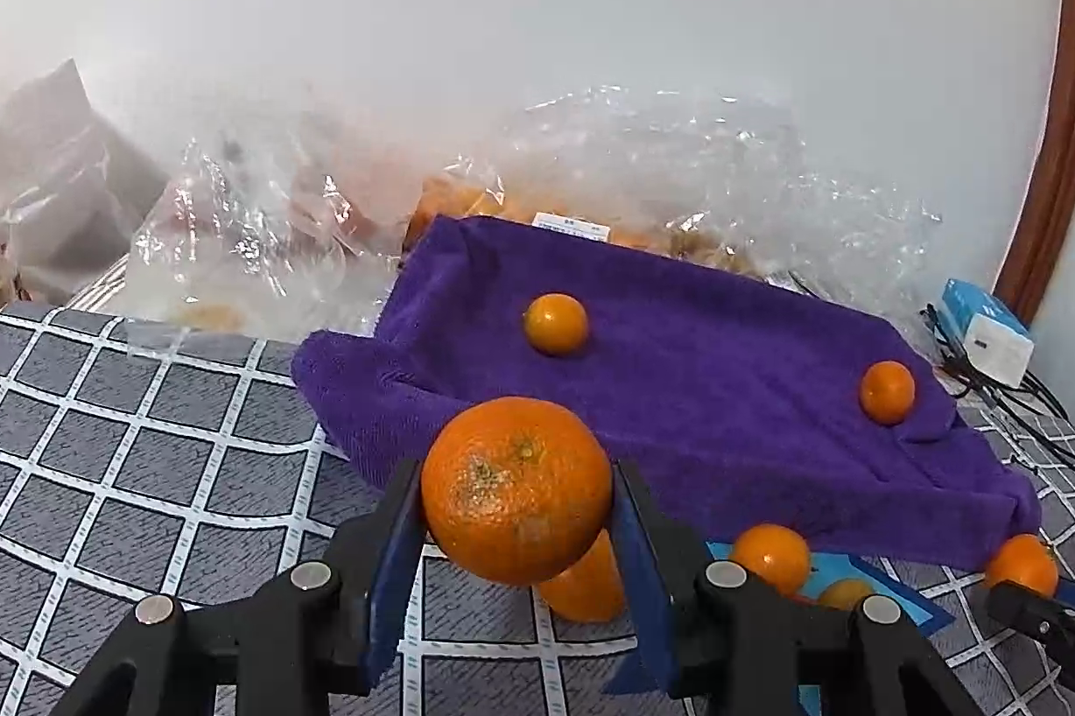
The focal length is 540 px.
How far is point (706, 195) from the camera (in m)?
0.43
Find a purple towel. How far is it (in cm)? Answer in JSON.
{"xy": [722, 382], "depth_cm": 29.8}
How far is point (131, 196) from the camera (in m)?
0.47
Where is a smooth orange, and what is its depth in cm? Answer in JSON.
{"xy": [770, 551], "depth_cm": 16.7}
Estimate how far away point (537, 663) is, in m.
0.15
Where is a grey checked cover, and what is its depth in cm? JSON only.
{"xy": [89, 472], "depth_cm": 16.0}
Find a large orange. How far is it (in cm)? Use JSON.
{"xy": [517, 480], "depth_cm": 9.9}
